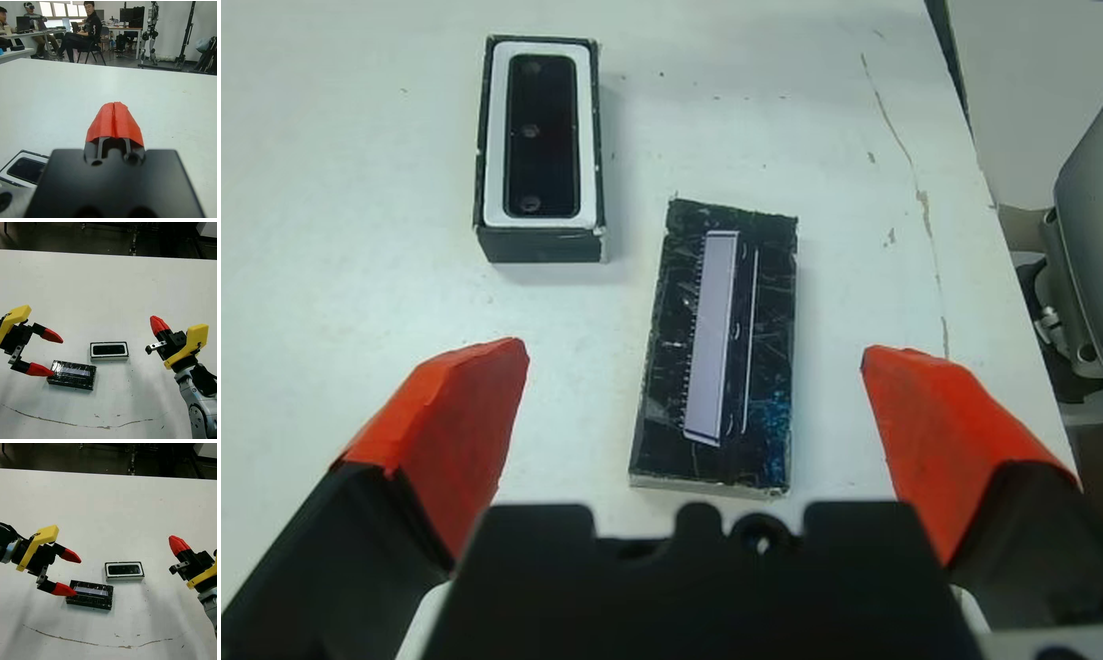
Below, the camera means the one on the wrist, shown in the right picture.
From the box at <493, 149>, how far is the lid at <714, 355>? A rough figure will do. about 12 cm
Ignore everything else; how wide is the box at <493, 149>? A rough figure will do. about 5 cm
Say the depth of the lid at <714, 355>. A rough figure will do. about 17 cm
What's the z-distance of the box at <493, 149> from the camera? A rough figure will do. about 19 cm
